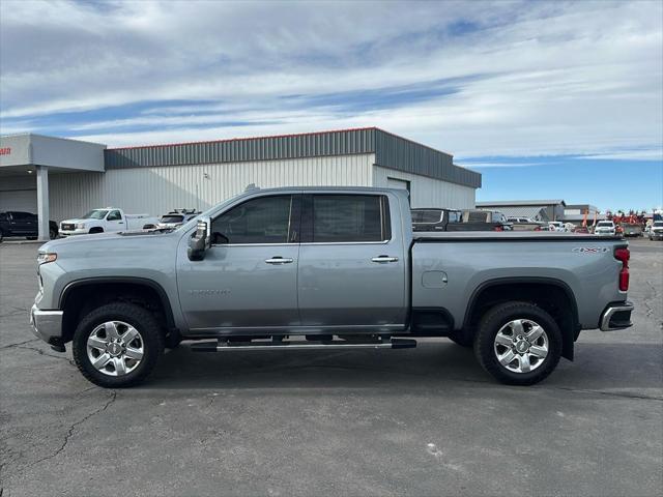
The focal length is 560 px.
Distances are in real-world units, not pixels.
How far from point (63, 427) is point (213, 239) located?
6.70ft

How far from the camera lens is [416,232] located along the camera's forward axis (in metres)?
6.38

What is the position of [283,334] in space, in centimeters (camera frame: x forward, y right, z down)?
(546, -47, 84)

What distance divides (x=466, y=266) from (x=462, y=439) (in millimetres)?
1757

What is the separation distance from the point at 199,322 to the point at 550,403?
11.1 feet

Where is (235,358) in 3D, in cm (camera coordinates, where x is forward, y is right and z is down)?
(667, -114, 131)

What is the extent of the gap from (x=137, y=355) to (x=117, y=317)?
42cm

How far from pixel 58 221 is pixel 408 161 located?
83.0ft

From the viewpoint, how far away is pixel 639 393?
5.46 m

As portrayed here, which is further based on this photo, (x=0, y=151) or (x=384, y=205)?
(x=0, y=151)

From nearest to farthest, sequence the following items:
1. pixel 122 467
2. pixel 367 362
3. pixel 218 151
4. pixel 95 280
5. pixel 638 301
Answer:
pixel 122 467
pixel 95 280
pixel 367 362
pixel 638 301
pixel 218 151

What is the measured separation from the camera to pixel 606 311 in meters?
5.57

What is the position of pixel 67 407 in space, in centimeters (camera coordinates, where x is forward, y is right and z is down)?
(496, -234, 141)

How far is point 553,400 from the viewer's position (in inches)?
206

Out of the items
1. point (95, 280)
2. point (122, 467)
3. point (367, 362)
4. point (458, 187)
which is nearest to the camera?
point (122, 467)

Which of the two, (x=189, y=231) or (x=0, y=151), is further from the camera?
(x=0, y=151)

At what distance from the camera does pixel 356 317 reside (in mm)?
5484

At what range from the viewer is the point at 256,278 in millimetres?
5328

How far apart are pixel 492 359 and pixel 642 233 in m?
60.2

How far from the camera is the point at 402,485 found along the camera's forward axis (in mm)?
3549

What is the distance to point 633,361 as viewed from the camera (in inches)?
262

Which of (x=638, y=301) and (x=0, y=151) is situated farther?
(x=0, y=151)

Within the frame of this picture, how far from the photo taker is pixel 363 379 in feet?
19.2
